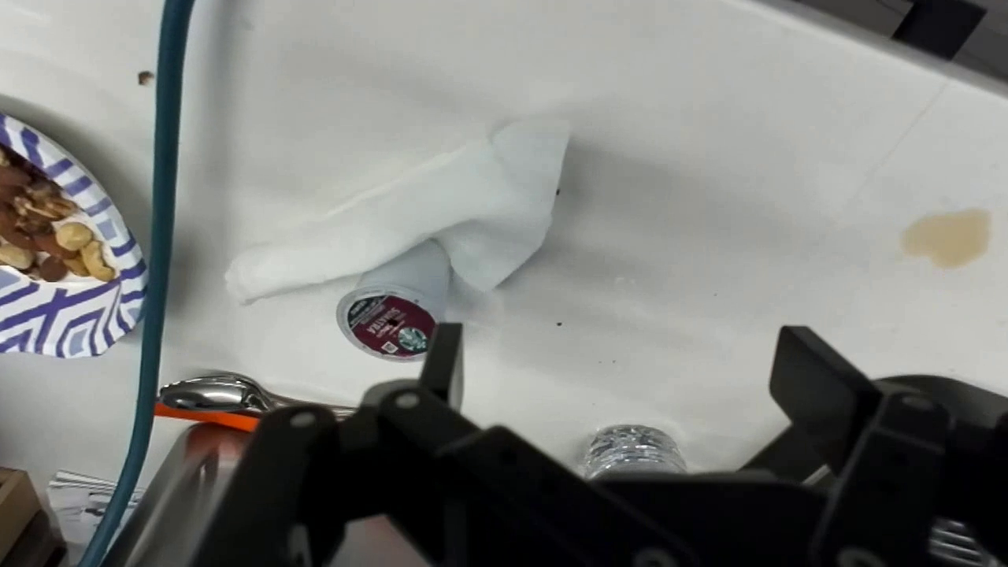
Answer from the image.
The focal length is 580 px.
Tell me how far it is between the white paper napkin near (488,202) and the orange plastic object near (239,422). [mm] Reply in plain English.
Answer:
They're about 257 millimeters apart.
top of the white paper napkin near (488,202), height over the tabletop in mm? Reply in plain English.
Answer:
It reaches 41 millimeters.
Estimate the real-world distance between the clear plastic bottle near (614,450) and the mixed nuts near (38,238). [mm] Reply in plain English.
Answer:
Around 332 millimeters.
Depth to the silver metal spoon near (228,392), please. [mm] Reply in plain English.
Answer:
The camera is 354 millimeters from the silver metal spoon near (228,392).
